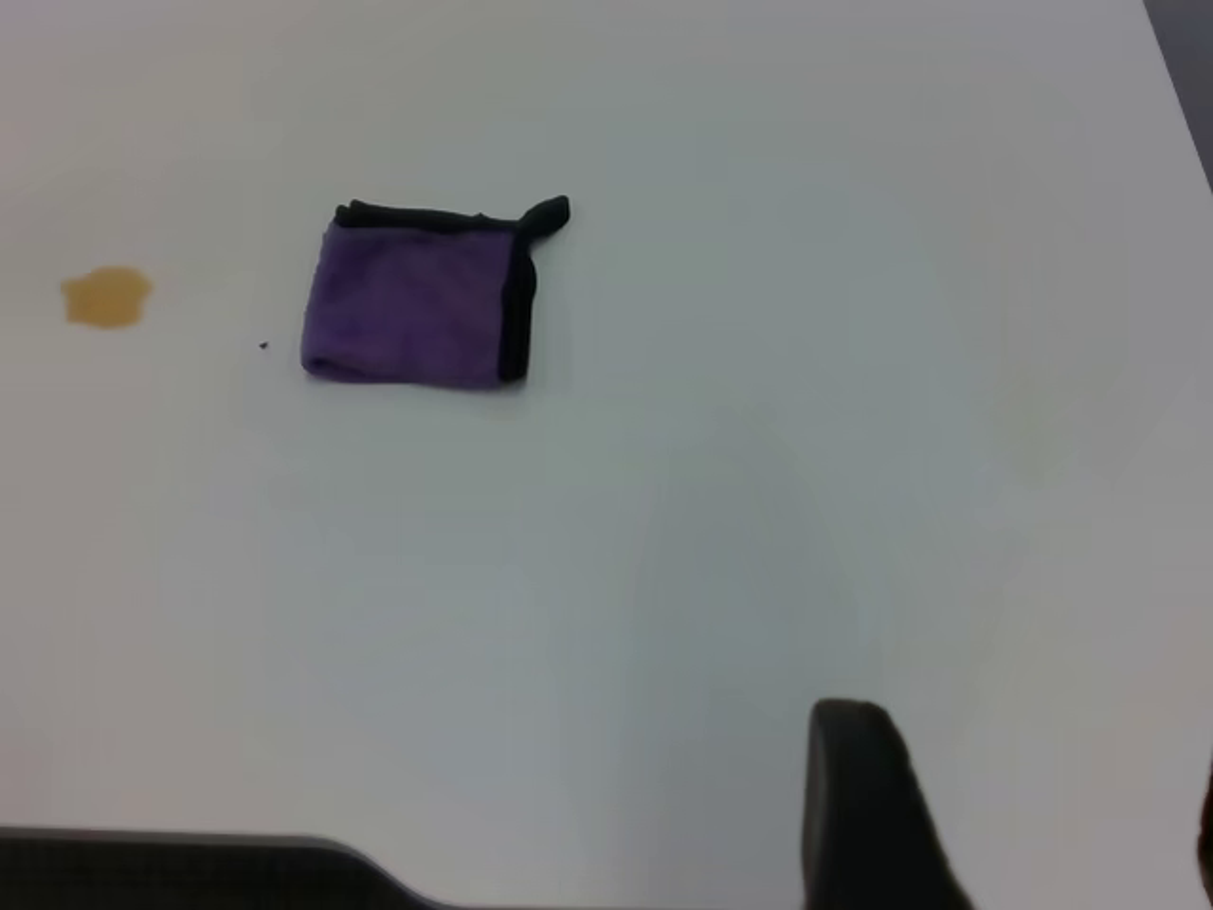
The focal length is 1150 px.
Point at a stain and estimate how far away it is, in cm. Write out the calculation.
Position in the image: (107, 298)
Opposite edges: (65, 297), (146, 297)
Apparent size = 146 - 65 = 81 px
True size ≈ 4.1 cm
Distance from the camera = focal length · true size / apparent size = 1150 · 4.1 / 81 = 58.2 cm
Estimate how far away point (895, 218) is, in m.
0.635
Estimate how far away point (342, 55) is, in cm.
69.5
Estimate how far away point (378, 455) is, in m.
0.552
